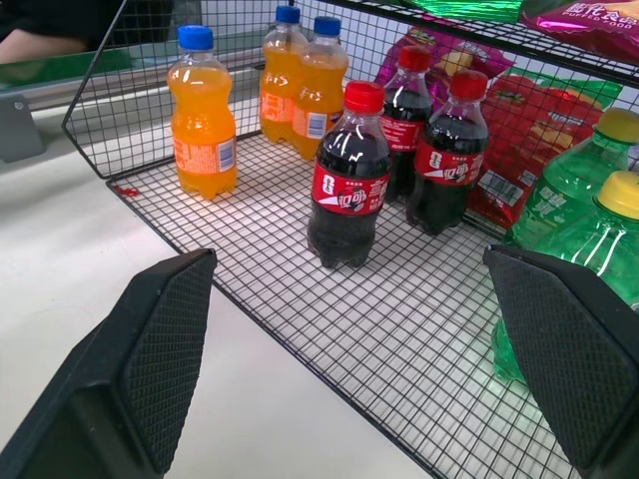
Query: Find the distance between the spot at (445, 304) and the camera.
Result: It's roughly 13.3 inches from the lens.
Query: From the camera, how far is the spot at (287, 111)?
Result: Roughly 19.3 inches.
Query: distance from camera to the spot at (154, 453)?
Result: 2.6 inches.
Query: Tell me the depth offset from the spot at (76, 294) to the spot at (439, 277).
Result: About 2.4 inches.
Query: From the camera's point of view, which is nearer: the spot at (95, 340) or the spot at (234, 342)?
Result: Going with the spot at (95, 340).
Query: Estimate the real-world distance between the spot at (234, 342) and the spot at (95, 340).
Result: approx 9.0 inches
